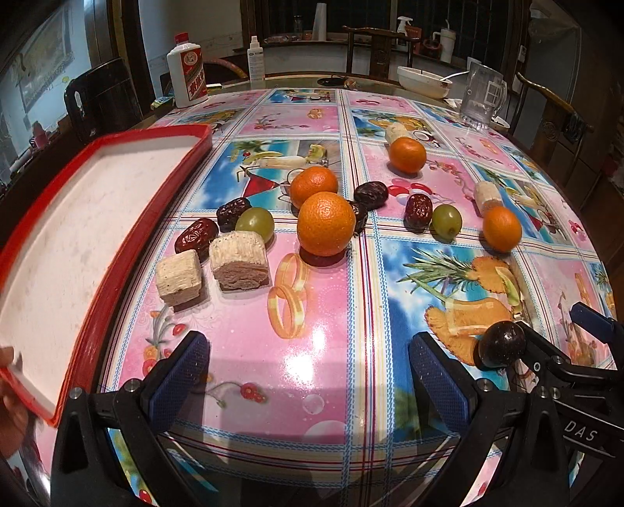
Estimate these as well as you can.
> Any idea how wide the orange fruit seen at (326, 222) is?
31 mm
